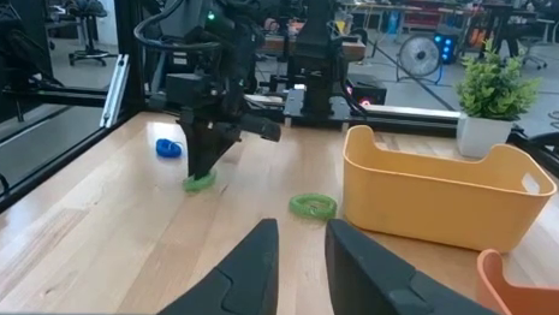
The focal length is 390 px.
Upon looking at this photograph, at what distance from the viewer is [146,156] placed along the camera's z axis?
58.7cm

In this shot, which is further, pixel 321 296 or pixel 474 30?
pixel 474 30

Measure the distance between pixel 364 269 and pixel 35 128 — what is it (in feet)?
2.418

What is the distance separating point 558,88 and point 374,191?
14.443ft

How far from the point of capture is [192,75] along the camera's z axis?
455mm

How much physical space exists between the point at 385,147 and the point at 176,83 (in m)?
0.427

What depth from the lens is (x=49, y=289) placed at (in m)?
0.317

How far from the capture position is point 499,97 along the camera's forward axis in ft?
2.082

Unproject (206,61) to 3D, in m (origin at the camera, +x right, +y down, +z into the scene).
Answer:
(-0.087, -0.113, 0.464)

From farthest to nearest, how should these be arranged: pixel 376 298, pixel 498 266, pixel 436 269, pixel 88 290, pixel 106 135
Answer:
pixel 106 135, pixel 436 269, pixel 88 290, pixel 498 266, pixel 376 298

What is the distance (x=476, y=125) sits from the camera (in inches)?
26.20

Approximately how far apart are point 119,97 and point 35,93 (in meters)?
0.279

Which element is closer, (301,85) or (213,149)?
(213,149)

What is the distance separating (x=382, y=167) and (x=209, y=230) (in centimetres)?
24.9

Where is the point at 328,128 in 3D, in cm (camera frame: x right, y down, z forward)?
(9.4, -5.6, 76.7)

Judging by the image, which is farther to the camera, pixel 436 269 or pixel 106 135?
pixel 106 135

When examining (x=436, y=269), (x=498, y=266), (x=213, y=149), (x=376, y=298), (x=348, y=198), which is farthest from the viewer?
(x=213, y=149)

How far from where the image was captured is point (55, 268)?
1.120ft

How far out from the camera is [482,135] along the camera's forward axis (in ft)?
2.195

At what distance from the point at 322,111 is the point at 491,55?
288 mm

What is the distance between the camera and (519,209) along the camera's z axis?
1.247 feet

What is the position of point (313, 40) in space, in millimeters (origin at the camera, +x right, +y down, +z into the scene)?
(57, -200, 685)

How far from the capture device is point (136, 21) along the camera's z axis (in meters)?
0.737
